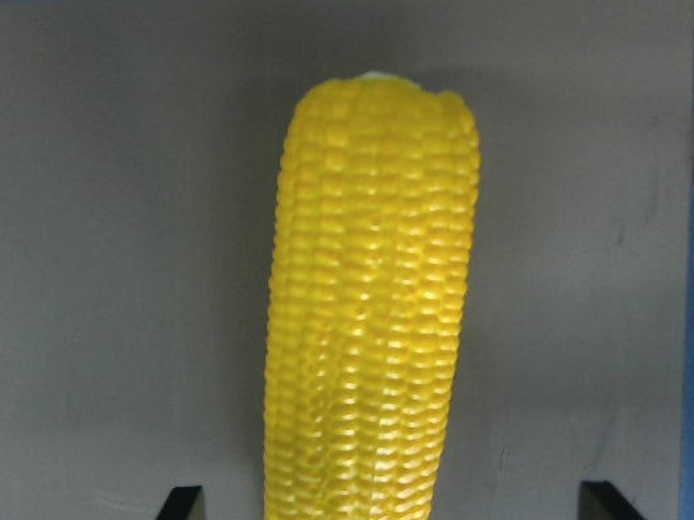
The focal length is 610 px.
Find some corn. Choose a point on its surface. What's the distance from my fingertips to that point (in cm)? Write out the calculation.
Where the fingertips would meet: at (385, 498), depth ≈ 16.0 cm
Corn: at (378, 192), depth ≈ 14.1 cm
Ahead = object depth − fingertip depth = 14.1 − 16.0 = -1.9 cm
Right of the fingertips ≈ -0.3 cm
Down from the fingertips ≈ -7.8 cm
Straight-line distance = √(ahead² + right² + down²) = √((-1.9)² + (-0.3)² + (-7.8)²) = 8.0 cm
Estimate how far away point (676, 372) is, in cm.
19.0
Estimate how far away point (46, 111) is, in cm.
18.2
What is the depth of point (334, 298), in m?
0.146
